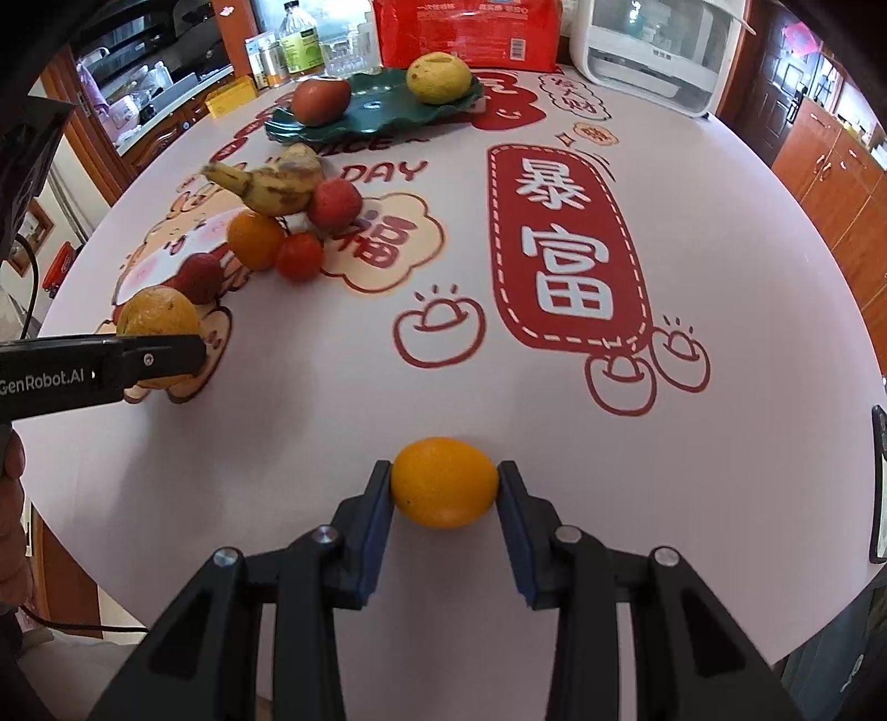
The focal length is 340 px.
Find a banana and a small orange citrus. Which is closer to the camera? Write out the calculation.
Banana: pixel (275, 188), depth ~ 13.9 cm
Small orange citrus: pixel (444, 484), depth ~ 10.3 cm
Depths: 10.3 < 13.9
Answer: small orange citrus
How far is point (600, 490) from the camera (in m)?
0.128
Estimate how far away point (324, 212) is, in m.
0.170
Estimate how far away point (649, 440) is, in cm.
13.5
